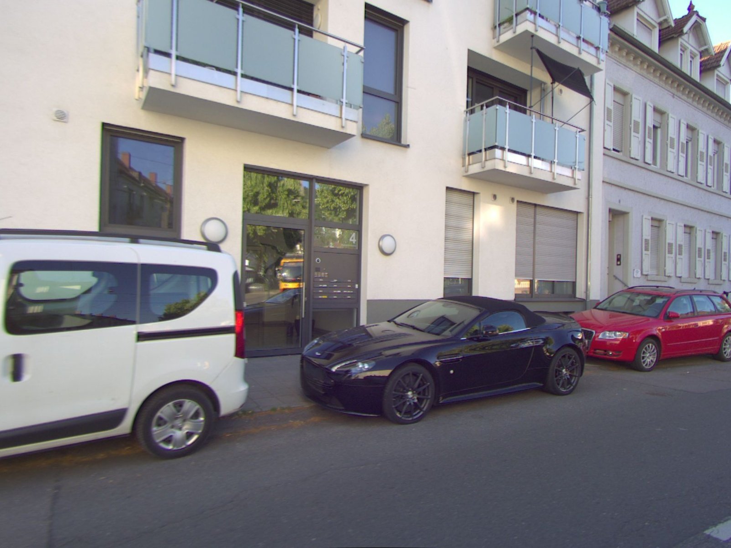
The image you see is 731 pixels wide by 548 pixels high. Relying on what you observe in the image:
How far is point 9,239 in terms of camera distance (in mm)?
3327

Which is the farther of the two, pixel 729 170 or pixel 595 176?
pixel 729 170

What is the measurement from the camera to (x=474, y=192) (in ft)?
33.9

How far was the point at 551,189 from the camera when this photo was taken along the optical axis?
11.8 metres

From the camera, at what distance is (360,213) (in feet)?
28.8

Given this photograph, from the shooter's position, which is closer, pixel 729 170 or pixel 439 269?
pixel 439 269

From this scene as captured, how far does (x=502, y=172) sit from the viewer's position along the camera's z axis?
10.3 meters

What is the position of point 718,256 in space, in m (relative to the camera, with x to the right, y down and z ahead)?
(14.75, -0.70, 18.22)

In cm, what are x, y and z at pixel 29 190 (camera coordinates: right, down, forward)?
(-429, -103, 594)

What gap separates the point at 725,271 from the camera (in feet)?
61.3

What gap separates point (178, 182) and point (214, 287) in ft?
11.9

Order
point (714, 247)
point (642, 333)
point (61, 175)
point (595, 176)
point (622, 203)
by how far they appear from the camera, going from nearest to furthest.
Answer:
point (61, 175) < point (642, 333) < point (595, 176) < point (622, 203) < point (714, 247)

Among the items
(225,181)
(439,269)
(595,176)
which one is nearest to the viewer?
(225,181)

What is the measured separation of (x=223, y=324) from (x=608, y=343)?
693cm

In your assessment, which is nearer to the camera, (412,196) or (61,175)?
(61,175)

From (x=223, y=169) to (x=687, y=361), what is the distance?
8.94 meters

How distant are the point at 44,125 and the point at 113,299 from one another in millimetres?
3852

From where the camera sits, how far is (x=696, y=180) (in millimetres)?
16878

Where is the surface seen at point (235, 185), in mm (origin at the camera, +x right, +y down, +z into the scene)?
(-2058, -1363, 7287)

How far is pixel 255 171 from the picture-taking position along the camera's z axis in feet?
32.9

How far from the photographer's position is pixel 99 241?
12.0ft

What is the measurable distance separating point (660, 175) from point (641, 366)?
10.7m

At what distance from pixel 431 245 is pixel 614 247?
8.13 meters
